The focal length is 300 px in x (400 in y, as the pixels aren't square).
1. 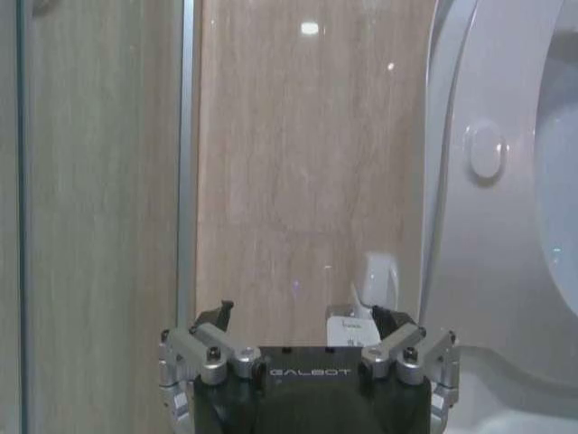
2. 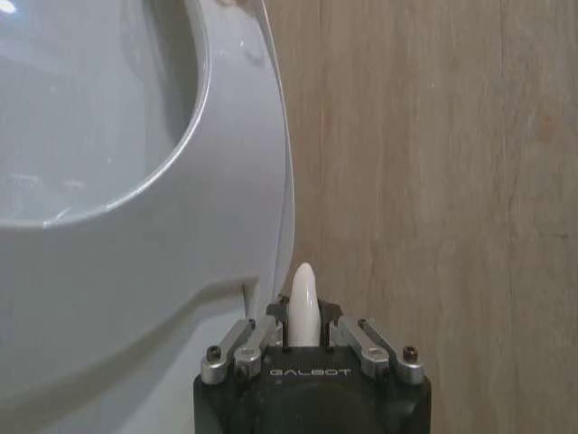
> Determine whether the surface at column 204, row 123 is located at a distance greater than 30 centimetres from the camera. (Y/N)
N
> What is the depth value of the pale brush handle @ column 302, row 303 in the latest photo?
The pale brush handle @ column 302, row 303 in the latest photo sits about 18.3 centimetres away.
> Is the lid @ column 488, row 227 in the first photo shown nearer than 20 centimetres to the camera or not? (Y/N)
N
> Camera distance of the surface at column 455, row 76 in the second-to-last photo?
That's 34.6 centimetres.
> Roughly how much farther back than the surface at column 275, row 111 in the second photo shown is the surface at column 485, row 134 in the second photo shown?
I'd say 15.5 centimetres.
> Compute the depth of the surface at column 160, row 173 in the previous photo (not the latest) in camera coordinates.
Somewhere near 64.8 centimetres.
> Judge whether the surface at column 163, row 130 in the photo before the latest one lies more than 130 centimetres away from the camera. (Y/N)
N
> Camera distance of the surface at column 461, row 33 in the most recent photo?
It's 44.0 centimetres away.
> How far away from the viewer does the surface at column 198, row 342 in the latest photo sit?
22.6 centimetres.
